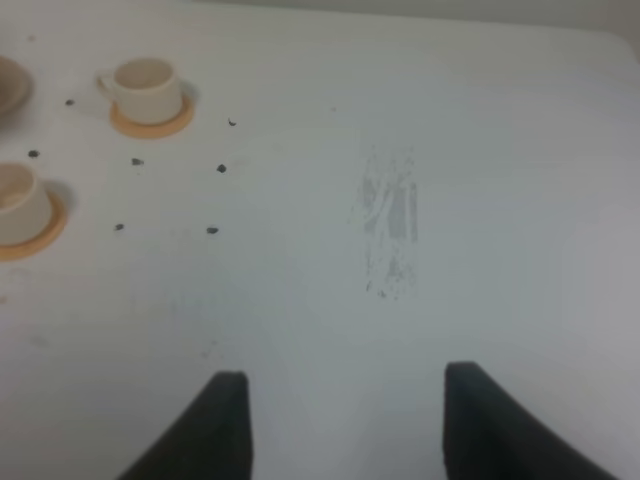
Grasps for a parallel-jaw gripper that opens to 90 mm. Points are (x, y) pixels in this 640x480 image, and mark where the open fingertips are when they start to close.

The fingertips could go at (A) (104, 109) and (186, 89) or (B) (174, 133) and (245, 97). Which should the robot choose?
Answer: A

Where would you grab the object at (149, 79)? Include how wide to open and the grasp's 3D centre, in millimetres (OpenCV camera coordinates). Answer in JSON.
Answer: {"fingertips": [[97, 110], [194, 94]], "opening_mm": 83, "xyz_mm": [-149, -124, 530]}

